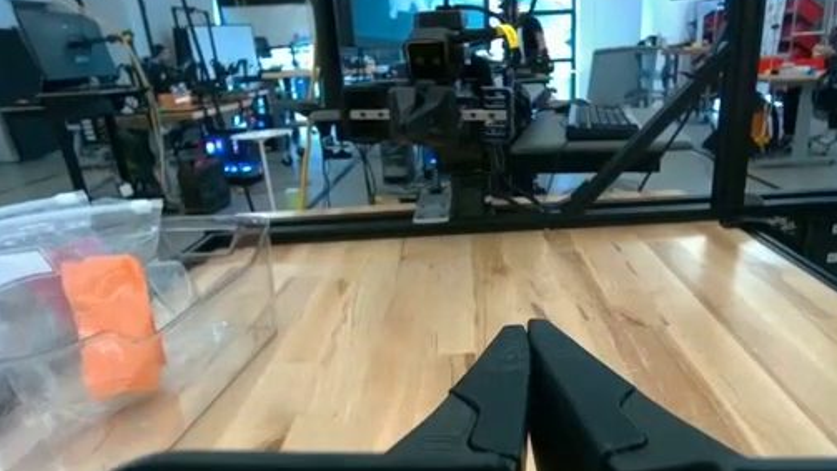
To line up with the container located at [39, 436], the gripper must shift left.
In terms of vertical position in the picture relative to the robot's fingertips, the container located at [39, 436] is further down.
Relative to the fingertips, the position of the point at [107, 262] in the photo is higher.
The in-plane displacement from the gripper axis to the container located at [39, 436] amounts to 13.1 in left and 7.9 in down.
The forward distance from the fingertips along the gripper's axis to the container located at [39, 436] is 8.7 in.
